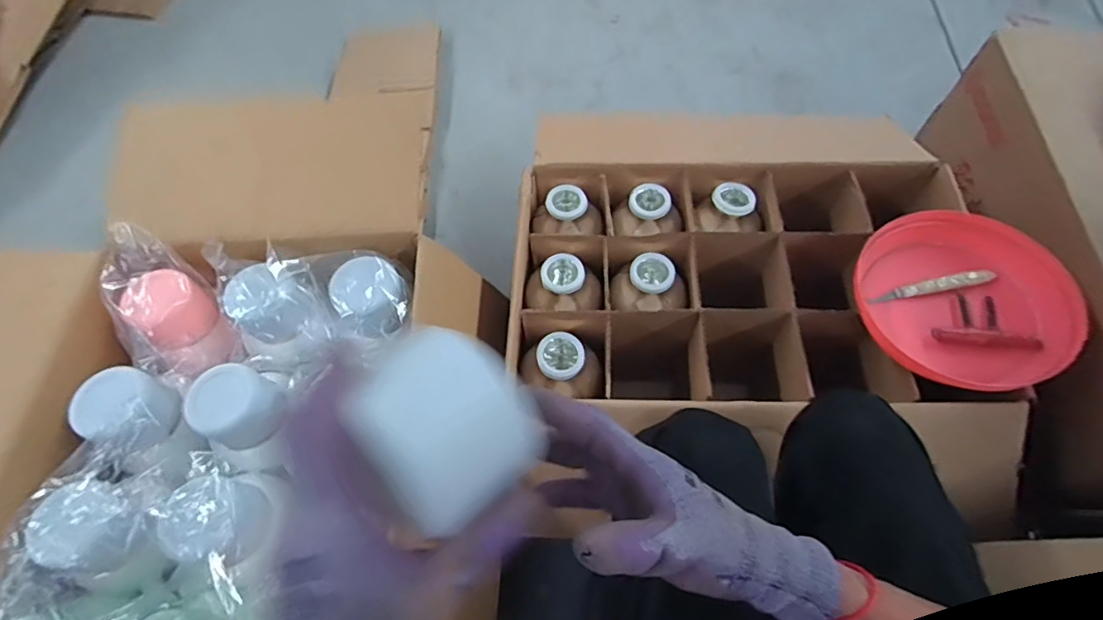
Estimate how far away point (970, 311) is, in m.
0.619
